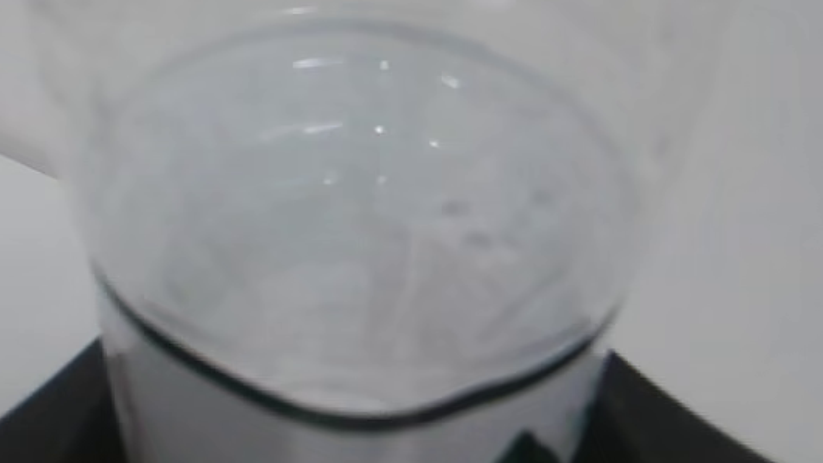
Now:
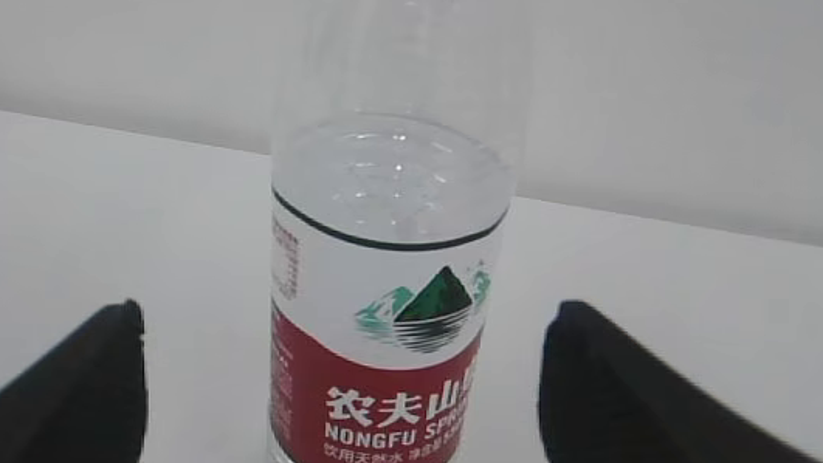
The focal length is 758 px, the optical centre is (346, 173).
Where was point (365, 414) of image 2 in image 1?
out of view
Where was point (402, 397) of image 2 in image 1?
out of view
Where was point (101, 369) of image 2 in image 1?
on the gripper
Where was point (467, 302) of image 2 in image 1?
moved
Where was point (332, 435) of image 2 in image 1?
out of view
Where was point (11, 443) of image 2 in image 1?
on the gripper
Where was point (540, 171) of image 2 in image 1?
hidden
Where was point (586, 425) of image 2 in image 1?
on the gripper
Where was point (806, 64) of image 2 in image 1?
out of view
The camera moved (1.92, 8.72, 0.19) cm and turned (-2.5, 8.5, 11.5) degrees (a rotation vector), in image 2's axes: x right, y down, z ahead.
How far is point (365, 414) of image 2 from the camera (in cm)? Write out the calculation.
Same point in image 1: out of view, so can't triangulate
Depth ≈ 20.7 cm
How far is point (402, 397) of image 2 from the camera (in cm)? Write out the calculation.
Same point in image 1: out of view, so can't triangulate
Depth ≈ 20.3 cm
